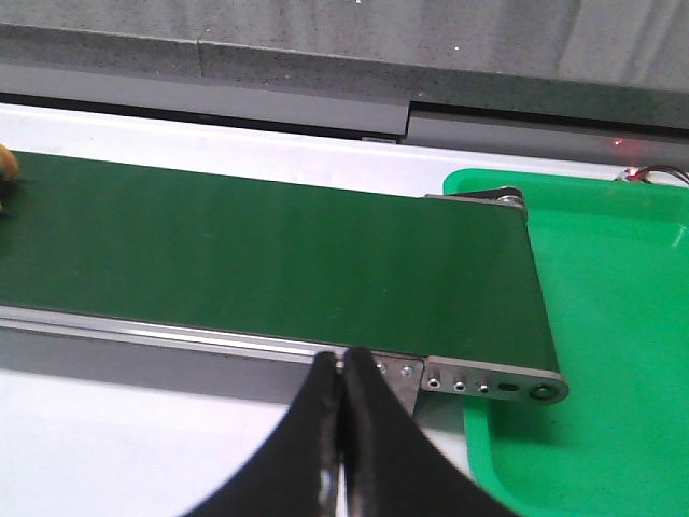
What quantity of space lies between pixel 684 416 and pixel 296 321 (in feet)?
0.888

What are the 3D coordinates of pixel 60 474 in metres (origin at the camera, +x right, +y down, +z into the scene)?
(-0.162, 0.132, 0.310)

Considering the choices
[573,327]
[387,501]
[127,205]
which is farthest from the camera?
[573,327]

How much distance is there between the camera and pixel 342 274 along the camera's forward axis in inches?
13.70

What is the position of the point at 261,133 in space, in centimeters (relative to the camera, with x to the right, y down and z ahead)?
(-8.9, -12.6, 59.2)

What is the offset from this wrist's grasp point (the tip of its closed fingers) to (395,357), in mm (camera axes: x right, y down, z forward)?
(28, 31, 186)

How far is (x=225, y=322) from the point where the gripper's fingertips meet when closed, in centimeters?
20.8

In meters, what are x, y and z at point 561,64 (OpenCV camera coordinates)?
(0.225, -0.185, 0.545)

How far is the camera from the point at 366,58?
0.529 meters

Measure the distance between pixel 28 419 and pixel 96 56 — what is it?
1.238 ft

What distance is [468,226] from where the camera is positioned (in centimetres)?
38.9

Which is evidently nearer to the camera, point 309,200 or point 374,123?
point 309,200

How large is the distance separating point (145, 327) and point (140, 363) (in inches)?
2.69

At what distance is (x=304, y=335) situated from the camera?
0.309m

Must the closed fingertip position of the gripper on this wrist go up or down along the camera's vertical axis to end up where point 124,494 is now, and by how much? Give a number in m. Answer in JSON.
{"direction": "down", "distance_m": 0.110}

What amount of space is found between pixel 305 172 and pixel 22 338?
0.946 ft

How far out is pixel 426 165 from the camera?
0.566 m

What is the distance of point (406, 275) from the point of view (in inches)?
13.79

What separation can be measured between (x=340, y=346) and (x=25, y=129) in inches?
18.20

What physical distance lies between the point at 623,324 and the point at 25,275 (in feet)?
1.399

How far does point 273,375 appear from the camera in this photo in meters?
0.366

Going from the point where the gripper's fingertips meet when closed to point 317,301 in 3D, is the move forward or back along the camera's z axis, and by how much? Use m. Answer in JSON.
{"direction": "forward", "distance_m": 0.213}

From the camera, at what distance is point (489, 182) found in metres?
0.497

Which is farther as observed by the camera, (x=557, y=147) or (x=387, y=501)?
(x=557, y=147)

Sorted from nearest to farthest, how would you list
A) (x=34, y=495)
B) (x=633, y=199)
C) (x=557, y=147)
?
(x=34, y=495)
(x=633, y=199)
(x=557, y=147)

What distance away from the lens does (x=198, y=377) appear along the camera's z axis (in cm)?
36.2

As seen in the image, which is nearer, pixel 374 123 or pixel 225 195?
pixel 225 195
